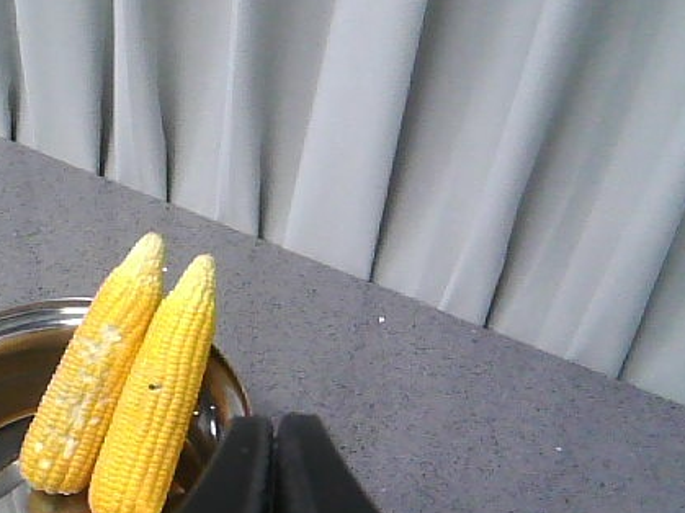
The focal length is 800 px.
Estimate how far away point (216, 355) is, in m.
0.538
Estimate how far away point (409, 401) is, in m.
0.707
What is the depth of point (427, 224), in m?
0.784
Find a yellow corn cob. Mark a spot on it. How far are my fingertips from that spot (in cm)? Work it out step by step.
Where the fingertips would meet: at (274, 471), depth ≈ 12.0 cm
Yellow corn cob: at (76, 409), depth ≈ 51.9 cm
Forward = object depth − fingertip depth = 51.9 − 12.0 = 39.9 cm
Right of the fingertips ≈ -12.8 cm
Down from the fingertips ≈ 5.9 cm
Total distance = √(forward² + right² + down²) = √(39.9² + (-12.8)² + 5.9²) = 42.3 cm
